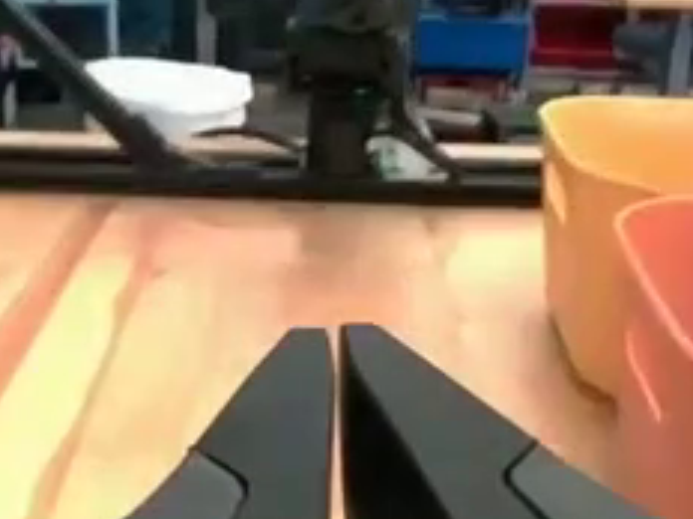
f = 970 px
farther from lens, the spot at pixel x=246, y=237 or the spot at pixel x=156, y=31: The spot at pixel x=156, y=31
nearer of the spot at pixel x=31, y=90 and the spot at pixel x=25, y=448: The spot at pixel x=25, y=448
camera-to-spot at pixel x=542, y=475 distance: 7 cm
the spot at pixel x=246, y=237–the spot at pixel x=156, y=31 distance: 208 cm
the spot at pixel x=589, y=25 depth estimate: 394 cm
